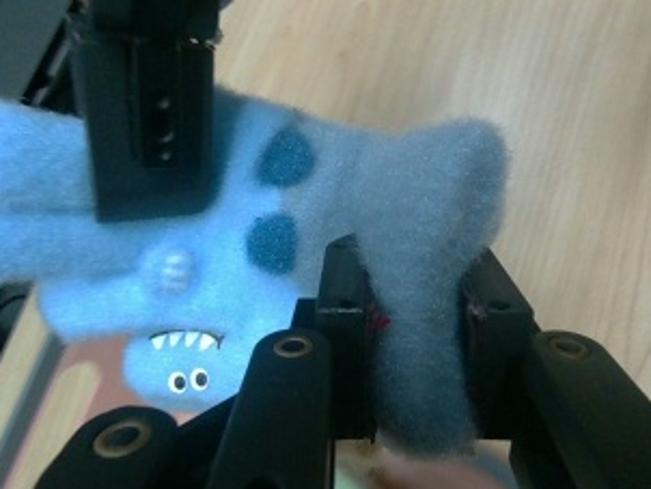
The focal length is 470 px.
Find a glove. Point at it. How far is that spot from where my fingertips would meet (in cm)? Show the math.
Where the fingertips would meet: at (399, 289), depth ≈ 11.4 cm
Glove: at (190, 283), depth ≈ 11.3 cm
Ahead = object depth - fingertip depth = 11.3 - 11.4 = -0.1 cm
Right of the fingertips ≈ -5.1 cm
Down from the fingertips ≈ -0.2 cm
Total distance = √(ahead² + right² + down²) = √((-0.1)² + (-5.1)² + (-0.2)²) = 5.1 cm
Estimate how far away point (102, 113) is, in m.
0.089
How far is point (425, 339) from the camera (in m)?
0.070
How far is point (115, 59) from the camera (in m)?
0.086
